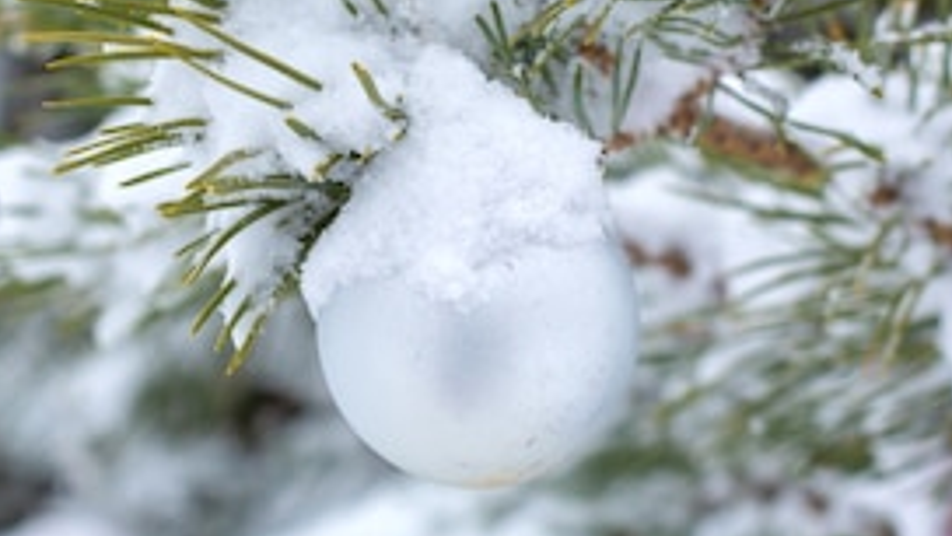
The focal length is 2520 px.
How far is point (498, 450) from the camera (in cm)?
47.6
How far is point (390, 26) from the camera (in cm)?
49.1
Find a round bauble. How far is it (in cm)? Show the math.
Pixel: (484, 366)
Endpoints: (330, 394), (638, 334)
Size in the image = √((638 - 330)² + (394 - 334)²) = 314 px
Physical size ≈ 5.9 cm
Depth = focal length × physical size / size in the image = 2520 × 5.9 / 314 = 47.4 cm
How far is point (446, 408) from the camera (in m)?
0.474
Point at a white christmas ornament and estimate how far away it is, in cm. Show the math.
Pixel: (474, 289)
Endpoints: (463, 57), (484, 485)
Size in the image = √((484 - 463)² + (485 - 57)²) = 429 px
Physical size ≈ 8.1 cm
Depth = focal length × physical size / size in the image = 2520 × 8.1 / 429 = 47.6 cm
